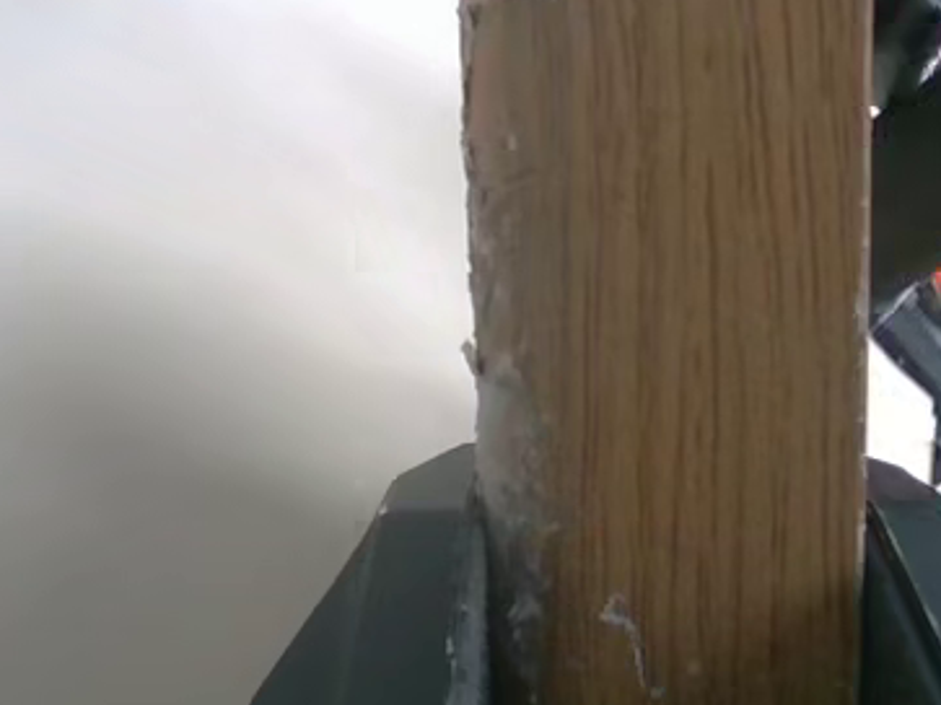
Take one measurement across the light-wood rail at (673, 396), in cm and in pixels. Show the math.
Real size ~ 2.6 cm
Opposite edges: (478, 396), (864, 396)
Size in pixels = 864 - 478 = 386 px
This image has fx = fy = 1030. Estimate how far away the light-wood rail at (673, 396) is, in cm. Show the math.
Depth = focal length * real size / size in pixels = 1030 * 2.6 / 386 = 6.9 cm
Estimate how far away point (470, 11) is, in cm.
7.0
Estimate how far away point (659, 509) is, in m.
0.067
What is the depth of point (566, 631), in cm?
6.8
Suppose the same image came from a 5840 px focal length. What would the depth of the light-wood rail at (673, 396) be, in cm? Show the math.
Depth = focal length * real size / size in pixels = 5840 * 2.6 / 386 = 39.3 cm
